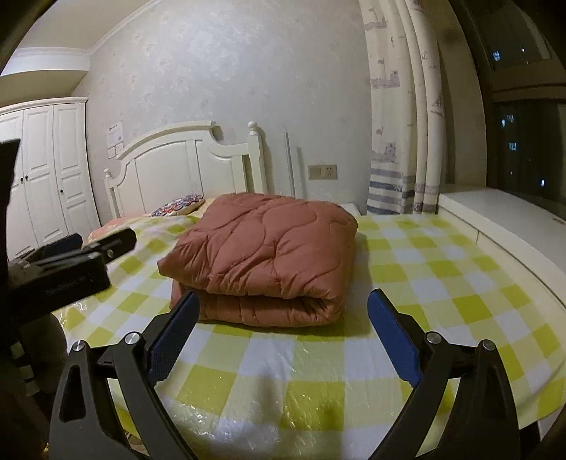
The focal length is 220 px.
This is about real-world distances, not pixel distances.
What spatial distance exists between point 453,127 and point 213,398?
42.75 inches

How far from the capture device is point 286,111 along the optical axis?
118.3cm

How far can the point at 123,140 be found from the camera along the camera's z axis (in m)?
1.433

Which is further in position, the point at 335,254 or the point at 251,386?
the point at 335,254

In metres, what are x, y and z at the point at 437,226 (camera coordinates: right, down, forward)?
(0.420, -0.022, 0.499)

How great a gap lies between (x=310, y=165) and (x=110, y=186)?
183.7 centimetres

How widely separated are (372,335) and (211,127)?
4.780 feet

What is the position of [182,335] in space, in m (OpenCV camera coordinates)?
(-0.048, 0.047, 0.087)

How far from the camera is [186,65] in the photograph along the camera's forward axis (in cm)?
113.1

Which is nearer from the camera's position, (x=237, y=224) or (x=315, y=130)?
(x=237, y=224)

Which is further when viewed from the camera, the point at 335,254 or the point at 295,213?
the point at 295,213

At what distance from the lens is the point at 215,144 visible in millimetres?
1292

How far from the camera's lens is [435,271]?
12.76 inches

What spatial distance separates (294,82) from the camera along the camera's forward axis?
1.098m

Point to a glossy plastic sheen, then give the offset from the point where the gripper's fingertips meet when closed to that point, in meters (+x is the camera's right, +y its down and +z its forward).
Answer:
[442,269], offset (0.290, 0.028, 0.196)

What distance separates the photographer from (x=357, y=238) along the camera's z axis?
50.1 cm

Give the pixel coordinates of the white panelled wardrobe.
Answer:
(46, 170)

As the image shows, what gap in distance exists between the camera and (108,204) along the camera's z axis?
1726 millimetres

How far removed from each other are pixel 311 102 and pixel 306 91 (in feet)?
0.278
